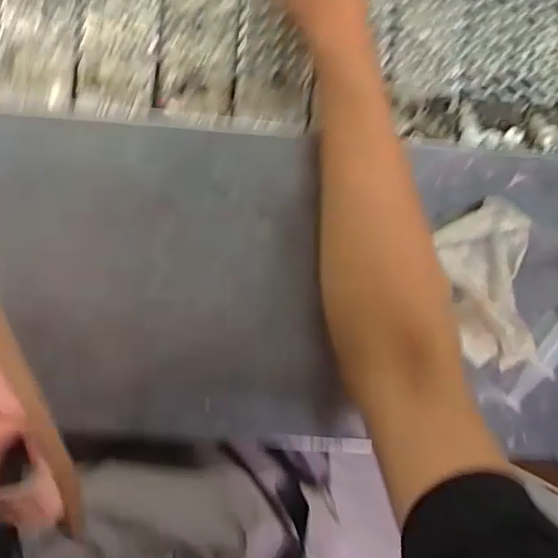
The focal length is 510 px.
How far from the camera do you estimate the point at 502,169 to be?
16.85 inches

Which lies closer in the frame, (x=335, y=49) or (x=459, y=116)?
(x=335, y=49)

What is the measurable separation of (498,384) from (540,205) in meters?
0.147

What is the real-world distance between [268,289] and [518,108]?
279 mm

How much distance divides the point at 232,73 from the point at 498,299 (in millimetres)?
277

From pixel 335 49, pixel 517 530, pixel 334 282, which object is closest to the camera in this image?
pixel 517 530

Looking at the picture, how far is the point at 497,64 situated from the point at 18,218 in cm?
42.9

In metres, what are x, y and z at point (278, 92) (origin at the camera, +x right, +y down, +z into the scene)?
(-0.002, -0.159, 0.416)

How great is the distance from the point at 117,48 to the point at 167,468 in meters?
0.376

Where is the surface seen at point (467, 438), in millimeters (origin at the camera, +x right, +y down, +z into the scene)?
(101, 85, 321)

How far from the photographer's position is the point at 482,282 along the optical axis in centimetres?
43.0

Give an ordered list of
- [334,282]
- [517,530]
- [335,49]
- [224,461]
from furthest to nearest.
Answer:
[224,461] → [334,282] → [335,49] → [517,530]

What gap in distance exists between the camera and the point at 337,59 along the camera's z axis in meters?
0.338

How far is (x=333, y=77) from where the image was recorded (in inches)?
13.56

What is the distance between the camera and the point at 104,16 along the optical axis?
0.375m

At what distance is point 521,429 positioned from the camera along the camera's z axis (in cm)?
45.3

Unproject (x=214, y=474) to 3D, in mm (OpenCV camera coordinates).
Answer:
(-64, 174, 495)

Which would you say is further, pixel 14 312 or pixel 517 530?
pixel 14 312

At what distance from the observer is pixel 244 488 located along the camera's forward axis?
1.632ft

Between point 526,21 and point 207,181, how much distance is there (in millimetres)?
323

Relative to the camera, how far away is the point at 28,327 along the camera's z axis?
1.264 ft

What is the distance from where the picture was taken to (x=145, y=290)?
0.402 m

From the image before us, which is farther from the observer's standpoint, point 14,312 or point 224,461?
point 224,461
